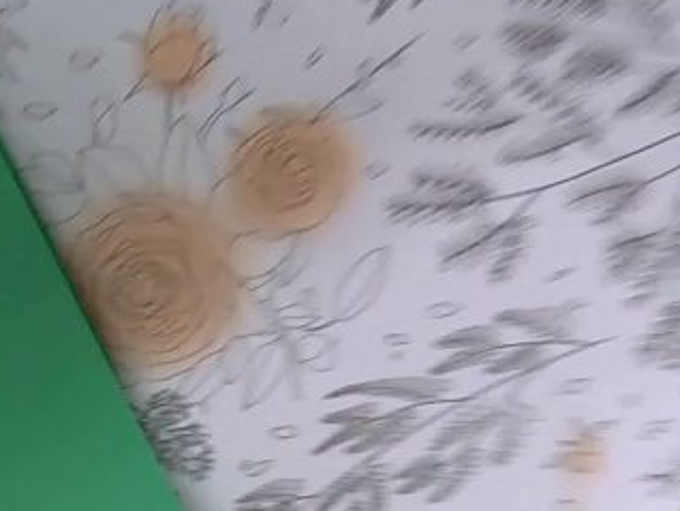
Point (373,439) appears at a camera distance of 20 cm.
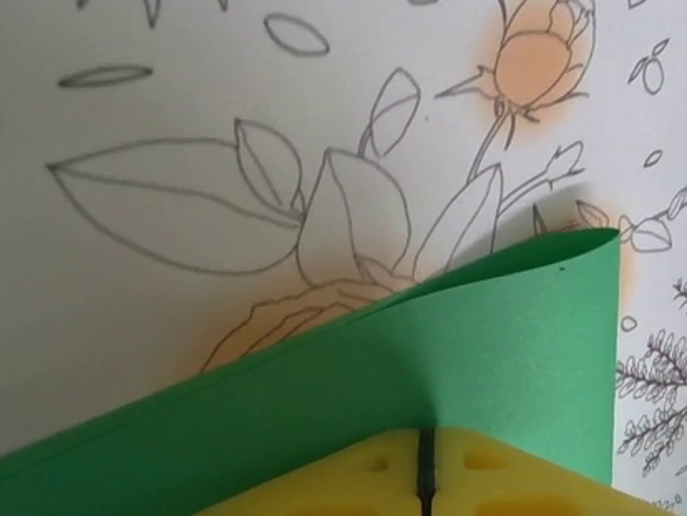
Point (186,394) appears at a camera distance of 7 cm.
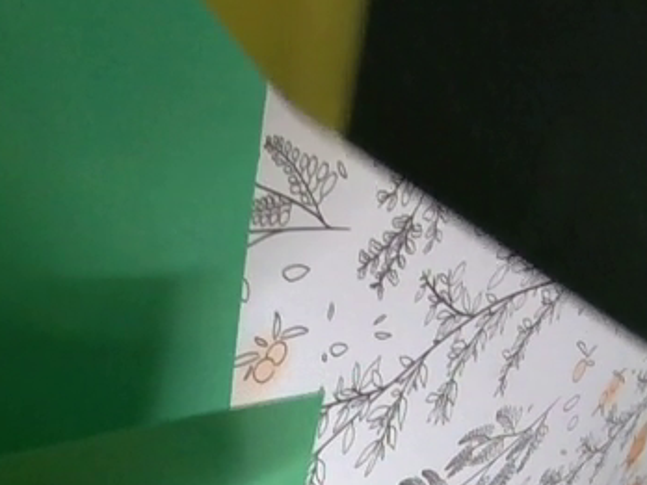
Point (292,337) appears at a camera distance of 13 cm.
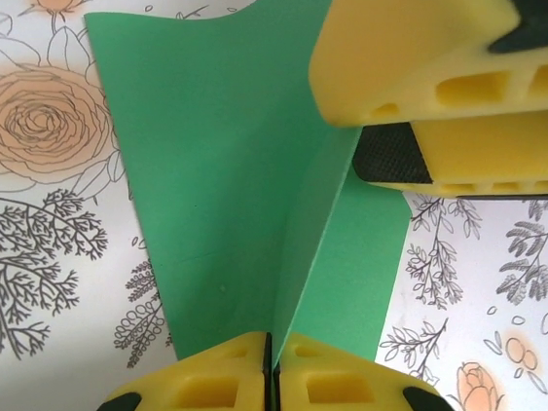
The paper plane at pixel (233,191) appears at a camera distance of 12 cm.
